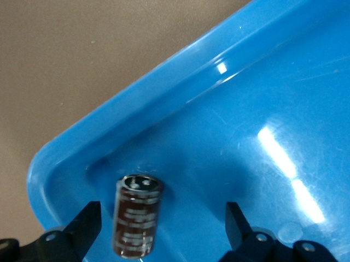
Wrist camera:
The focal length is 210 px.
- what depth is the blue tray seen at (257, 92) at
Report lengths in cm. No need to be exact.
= 13
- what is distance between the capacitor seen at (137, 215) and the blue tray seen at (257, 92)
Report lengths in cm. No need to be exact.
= 10
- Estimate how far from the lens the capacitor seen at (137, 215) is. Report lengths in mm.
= 123
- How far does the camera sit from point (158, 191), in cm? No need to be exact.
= 13
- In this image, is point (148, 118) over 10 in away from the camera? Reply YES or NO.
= NO
